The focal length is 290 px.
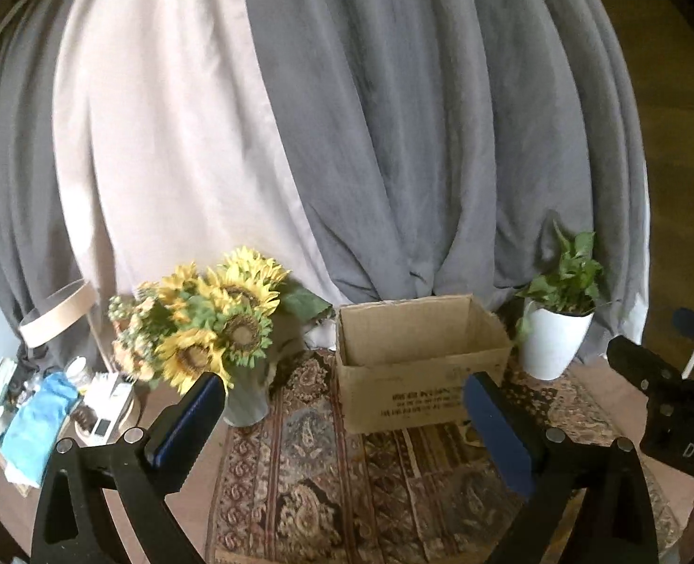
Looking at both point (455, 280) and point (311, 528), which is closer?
point (311, 528)

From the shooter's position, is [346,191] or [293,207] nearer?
[346,191]

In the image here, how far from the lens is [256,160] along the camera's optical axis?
398mm

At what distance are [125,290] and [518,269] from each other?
838 millimetres

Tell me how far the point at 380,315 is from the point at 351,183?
0.678 ft

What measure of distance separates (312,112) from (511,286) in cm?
52.9

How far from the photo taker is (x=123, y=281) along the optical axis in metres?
0.491

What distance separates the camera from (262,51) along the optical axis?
1.123ft

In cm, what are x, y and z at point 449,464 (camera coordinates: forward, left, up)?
(32.3, -14.1, -24.8)

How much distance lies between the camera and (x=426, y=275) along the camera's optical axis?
0.507 metres

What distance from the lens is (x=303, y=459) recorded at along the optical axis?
1.166ft

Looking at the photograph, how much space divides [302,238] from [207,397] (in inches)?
17.10

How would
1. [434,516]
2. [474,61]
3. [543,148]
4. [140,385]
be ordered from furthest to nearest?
[140,385] → [543,148] → [474,61] → [434,516]

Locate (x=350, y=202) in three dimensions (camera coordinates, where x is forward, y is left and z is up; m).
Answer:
(0.417, -0.006, 0.116)

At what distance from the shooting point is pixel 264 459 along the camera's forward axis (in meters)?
0.356

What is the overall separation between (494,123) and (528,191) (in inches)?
5.25

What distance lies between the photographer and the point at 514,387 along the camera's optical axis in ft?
1.406

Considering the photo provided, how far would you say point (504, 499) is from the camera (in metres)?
0.252

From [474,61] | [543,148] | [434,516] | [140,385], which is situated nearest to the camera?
[434,516]

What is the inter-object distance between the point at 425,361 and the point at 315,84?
1.285ft

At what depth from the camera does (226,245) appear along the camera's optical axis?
0.447 meters

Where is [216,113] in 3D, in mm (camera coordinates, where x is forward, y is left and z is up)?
(345, 191, 250)

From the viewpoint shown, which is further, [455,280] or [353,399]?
[455,280]
